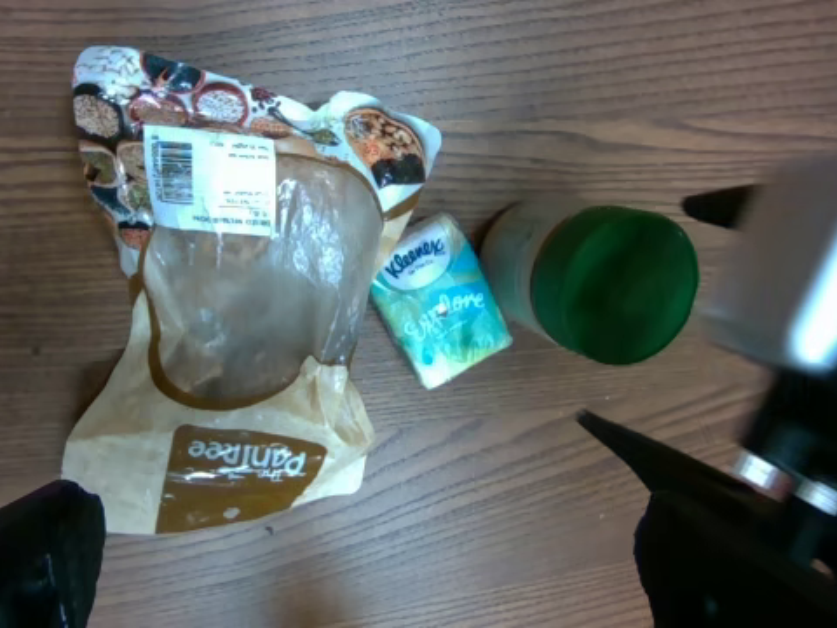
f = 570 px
In the tool frame, the brown snack bag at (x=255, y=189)'s up/down displacement from the approach line is 19 mm up.
Measured at the fingertips, my distance to the small Kleenex pack is 187 mm.
The green-lidded jar sits 169 mm from the gripper's fingertips.
The remaining forward travel before the fingers are even with the brown snack bag is 151 mm.
